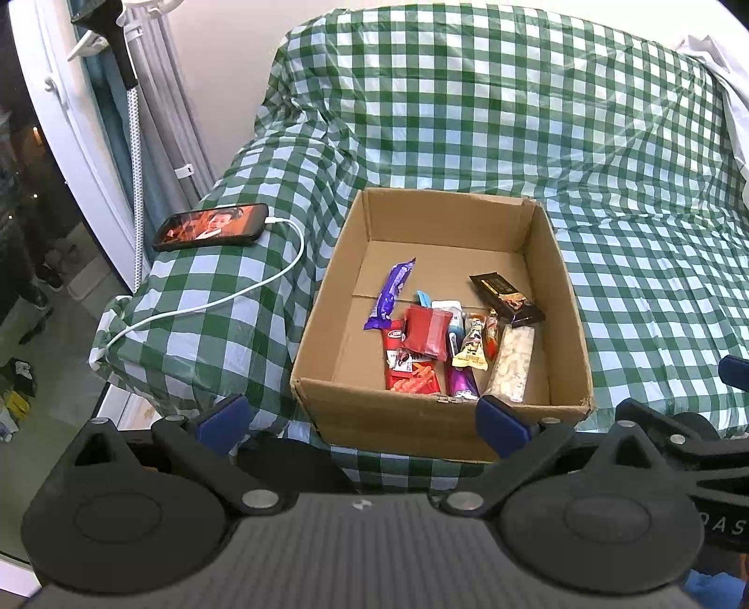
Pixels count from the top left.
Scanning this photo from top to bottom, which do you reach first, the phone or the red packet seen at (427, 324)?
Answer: the phone
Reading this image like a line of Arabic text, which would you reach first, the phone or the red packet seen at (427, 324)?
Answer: the red packet
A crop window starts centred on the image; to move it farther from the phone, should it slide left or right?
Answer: right
